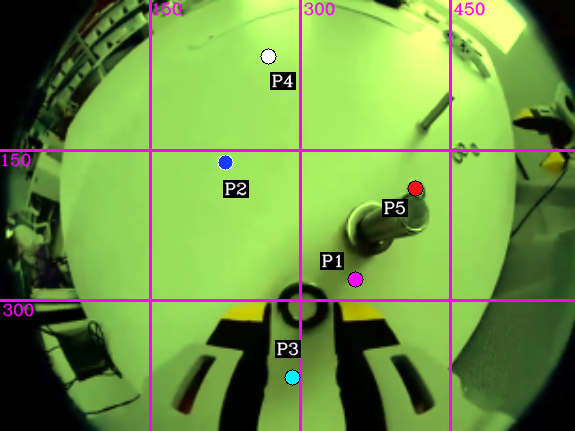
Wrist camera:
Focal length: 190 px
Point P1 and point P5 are 96 millimeters apart.
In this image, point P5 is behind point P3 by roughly 29 millimeters.
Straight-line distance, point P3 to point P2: 191 millimeters.
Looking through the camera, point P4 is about 180 millimeters away.
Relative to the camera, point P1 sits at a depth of 132 millimeters.
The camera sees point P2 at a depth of 149 millimeters.
